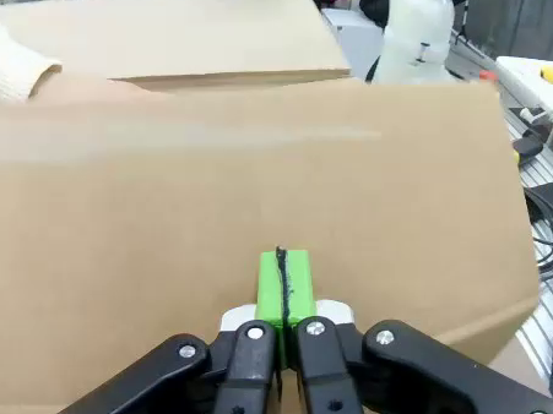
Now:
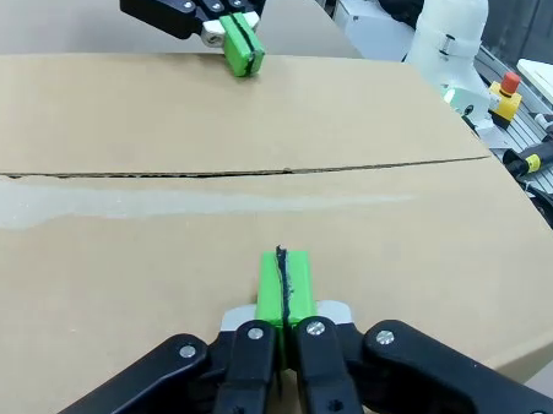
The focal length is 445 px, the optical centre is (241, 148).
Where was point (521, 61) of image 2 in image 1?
[500, 59]
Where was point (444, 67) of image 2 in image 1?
[415, 75]
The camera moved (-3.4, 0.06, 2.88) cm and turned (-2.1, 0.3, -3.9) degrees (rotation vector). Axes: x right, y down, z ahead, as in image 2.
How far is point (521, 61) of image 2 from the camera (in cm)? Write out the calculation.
Match in image 1: (500, 59)
Lens distortion: too large to triangulate
Depth by eye ≈ 91.7 cm
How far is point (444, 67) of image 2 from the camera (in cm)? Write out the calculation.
Match in image 1: (415, 75)
Lens distortion: too large to triangulate
Depth by eye ≈ 65.3 cm
